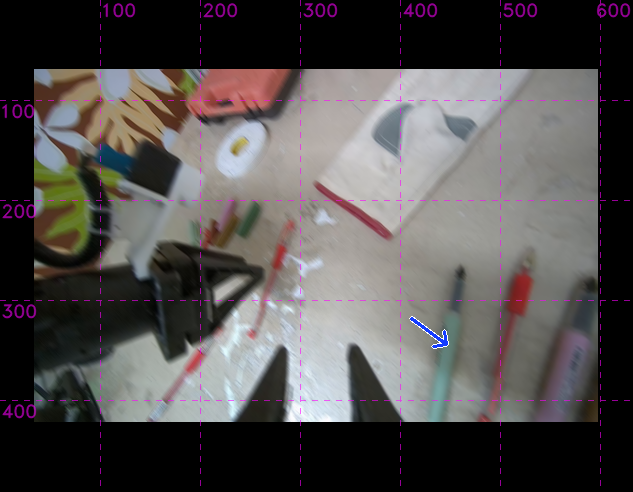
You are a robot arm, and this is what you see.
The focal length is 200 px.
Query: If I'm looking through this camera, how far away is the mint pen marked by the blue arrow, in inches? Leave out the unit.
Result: 6.4
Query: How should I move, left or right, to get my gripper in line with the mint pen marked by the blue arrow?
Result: right
